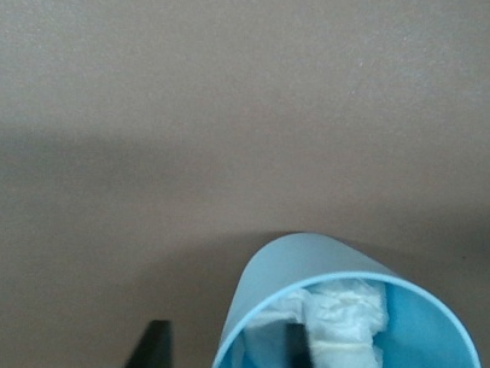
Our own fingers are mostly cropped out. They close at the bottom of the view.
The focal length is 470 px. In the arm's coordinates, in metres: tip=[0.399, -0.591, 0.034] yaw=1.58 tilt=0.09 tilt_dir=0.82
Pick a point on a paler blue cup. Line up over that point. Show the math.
Paler blue cup: at (430, 355)
Going straight down, the gripper lands at: (226, 365)
Error right in the picture ≈ 0.070 m
Error up in the picture ≈ 0.004 m
Picture right, in the arm's axes = (cos(yaw), sin(yaw)) = (cos(1.58), sin(1.58)) = (-0.009, 1.000)
Picture up, in the arm's axes = (-sin(yaw), cos(yaw)) = (-1.000, -0.009)
Move = error right * picture right + error up * picture up = 0.070 * (-0.009, 1.000) + 0.004 * (-1.000, -0.009) = (-0.005, 0.070) m
Target = tip + move = (0.399, -0.591) + (-0.005, 0.070) = (0.394, -0.521) m
Length of the move = sqrt((-0.005)^2 + 0.070^2) = 0.070 m
Lined up already (within 0.02 m)? 0.070 >= 0.02, so no
